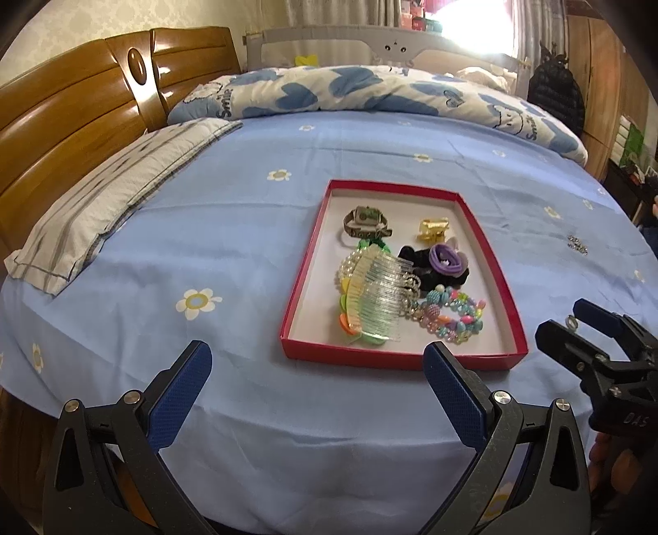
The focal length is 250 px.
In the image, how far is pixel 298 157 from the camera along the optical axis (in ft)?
1.64

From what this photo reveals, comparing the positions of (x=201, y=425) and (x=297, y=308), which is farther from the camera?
(x=297, y=308)

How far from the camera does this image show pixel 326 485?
123mm

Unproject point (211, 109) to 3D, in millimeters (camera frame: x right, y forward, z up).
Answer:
(-387, 734, 592)

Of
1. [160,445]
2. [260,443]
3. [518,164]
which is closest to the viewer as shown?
[160,445]

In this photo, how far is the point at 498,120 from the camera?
672mm

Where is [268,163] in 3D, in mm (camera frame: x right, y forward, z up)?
(-102, 491, 224)

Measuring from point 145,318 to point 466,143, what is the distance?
33.09 inches

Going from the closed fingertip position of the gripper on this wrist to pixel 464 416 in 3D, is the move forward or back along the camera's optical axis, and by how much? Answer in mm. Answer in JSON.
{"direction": "back", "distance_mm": 65}

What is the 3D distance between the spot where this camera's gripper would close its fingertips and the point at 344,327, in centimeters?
6.0

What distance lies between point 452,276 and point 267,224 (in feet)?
0.78

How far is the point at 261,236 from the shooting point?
1.044 ft

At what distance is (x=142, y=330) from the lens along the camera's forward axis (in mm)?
211

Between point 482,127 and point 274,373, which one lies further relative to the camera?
point 482,127

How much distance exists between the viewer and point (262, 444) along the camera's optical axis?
144 mm

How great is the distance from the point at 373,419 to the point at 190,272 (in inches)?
9.68

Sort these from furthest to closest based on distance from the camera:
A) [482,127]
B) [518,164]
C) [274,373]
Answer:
[482,127] → [518,164] → [274,373]

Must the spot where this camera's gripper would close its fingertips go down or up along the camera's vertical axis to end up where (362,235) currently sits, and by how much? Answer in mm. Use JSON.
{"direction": "up", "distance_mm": 76}

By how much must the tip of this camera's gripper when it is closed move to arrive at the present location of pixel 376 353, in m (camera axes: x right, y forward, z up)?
(0.042, 0.039, -0.024)

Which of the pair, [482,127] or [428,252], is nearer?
[428,252]

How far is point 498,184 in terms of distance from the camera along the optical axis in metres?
0.42

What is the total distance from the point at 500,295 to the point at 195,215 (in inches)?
16.93

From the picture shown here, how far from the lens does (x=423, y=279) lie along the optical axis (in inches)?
9.03

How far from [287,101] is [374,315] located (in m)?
0.86

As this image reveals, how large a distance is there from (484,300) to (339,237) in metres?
0.19

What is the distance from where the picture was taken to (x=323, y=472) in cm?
13.0

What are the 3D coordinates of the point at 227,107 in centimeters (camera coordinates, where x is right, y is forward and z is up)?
(-32.8, 74.2, 59.5)
